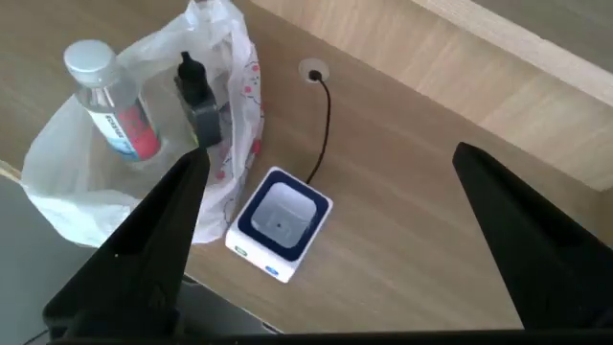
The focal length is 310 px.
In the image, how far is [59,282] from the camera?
854mm

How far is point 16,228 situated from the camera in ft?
2.90

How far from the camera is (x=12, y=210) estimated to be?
2.946ft

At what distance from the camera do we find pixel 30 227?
88.9cm

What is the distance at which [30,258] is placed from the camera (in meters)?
0.86

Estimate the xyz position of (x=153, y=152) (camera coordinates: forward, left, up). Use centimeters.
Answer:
(42.6, 21.0, 2.2)

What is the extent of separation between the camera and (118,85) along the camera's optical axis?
0.32m

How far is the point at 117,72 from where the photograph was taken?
1.014 feet

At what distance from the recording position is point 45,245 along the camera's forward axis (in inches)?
34.60

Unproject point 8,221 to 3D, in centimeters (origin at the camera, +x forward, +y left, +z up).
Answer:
(88.4, 86.0, -15.3)

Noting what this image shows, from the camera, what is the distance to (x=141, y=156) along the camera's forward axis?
41.4 centimetres
